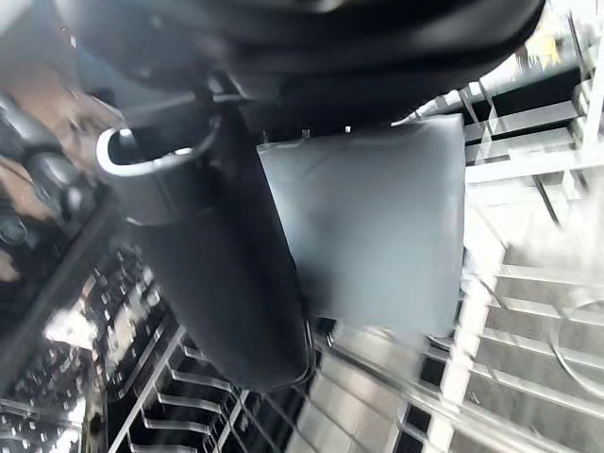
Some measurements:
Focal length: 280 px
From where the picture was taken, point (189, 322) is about 71 mm away.
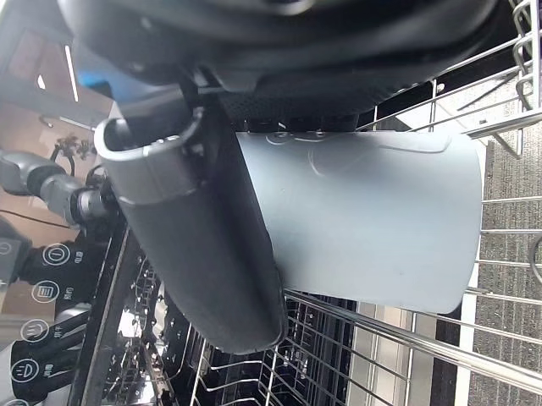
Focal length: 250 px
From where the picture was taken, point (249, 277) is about 77 mm away.
